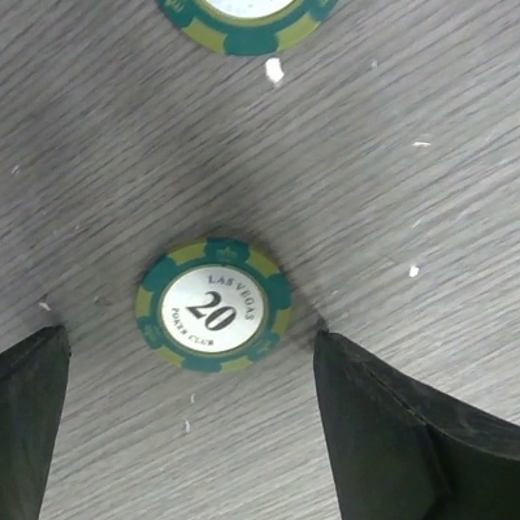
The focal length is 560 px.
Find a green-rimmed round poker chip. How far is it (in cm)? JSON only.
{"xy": [212, 308], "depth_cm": 14.5}
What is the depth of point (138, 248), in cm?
13.8
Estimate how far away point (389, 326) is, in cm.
15.1
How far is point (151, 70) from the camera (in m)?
0.118
